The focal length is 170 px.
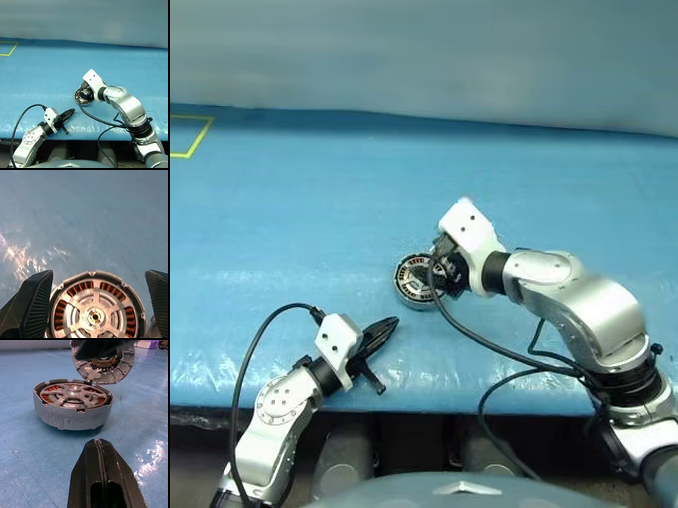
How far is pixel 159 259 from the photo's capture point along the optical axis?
9.70 inches

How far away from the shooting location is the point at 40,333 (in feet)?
0.252

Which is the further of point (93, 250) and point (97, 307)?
point (93, 250)

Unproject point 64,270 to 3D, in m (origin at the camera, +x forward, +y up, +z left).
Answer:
(0.230, -0.022, 0.026)

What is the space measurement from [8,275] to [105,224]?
0.160 meters

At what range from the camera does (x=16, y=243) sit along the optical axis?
0.248m

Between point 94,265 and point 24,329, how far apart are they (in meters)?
0.180

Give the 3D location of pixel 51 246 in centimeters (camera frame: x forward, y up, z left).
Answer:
(24.9, 1.1, 4.7)

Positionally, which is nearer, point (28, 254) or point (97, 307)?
point (97, 307)

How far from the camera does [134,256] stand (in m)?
0.248

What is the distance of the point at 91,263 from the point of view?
238 millimetres

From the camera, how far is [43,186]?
317mm

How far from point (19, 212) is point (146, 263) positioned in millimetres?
210

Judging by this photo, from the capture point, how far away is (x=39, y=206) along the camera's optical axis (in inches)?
11.37

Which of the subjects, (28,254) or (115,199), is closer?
(28,254)

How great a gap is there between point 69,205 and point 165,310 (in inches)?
9.71

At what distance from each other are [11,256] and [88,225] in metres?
0.123

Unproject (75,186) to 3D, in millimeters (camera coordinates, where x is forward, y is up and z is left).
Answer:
(320, 124, 16)

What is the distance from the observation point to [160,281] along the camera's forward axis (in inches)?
3.45

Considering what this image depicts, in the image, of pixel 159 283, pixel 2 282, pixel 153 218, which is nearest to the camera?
pixel 159 283

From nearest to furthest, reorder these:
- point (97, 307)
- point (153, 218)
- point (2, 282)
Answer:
point (97, 307) → point (2, 282) → point (153, 218)

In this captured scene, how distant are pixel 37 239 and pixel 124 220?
5.51 inches

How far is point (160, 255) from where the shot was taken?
9.83 inches
